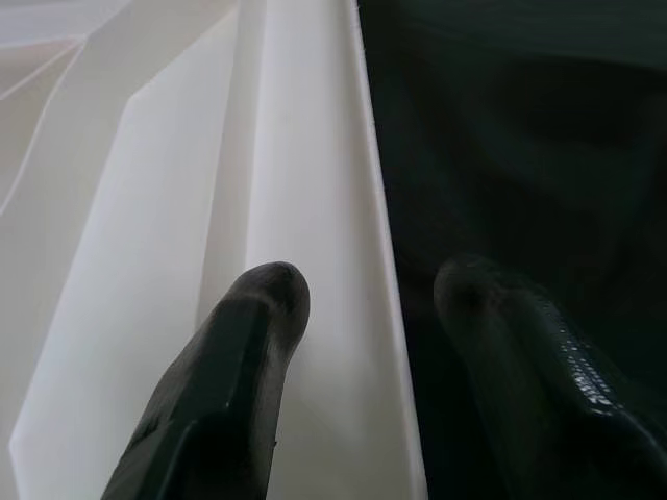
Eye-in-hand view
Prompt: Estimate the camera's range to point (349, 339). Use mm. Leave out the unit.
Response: 118

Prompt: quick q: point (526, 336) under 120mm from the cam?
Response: yes

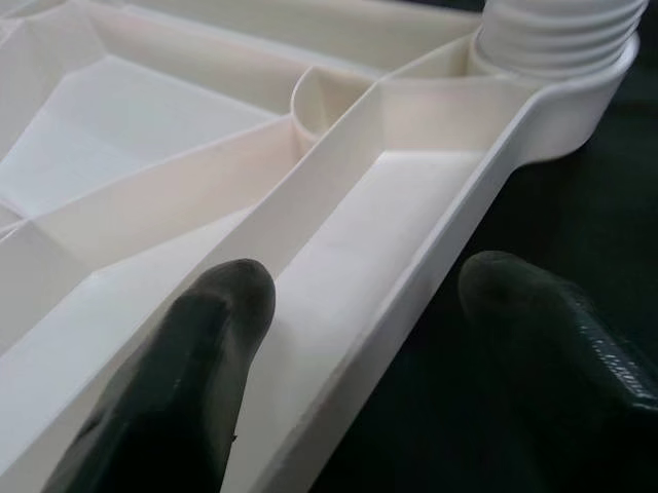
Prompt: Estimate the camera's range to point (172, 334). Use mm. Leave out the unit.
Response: 64

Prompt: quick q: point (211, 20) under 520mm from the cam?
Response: yes

